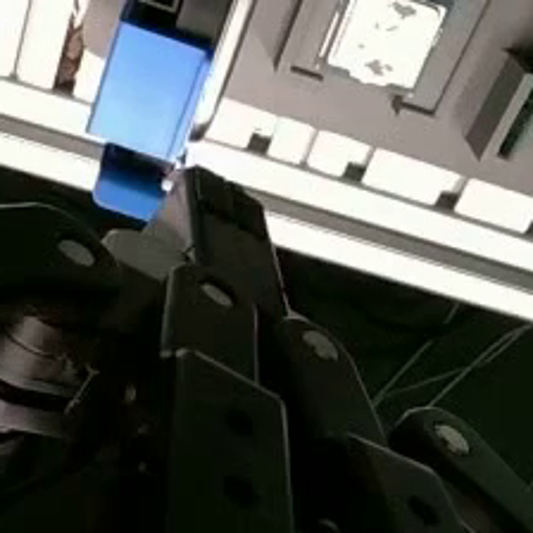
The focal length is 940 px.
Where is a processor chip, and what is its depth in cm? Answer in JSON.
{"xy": [384, 32], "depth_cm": 32.6}
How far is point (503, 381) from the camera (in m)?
1.438
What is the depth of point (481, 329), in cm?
139.1
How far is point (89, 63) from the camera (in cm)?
36.1
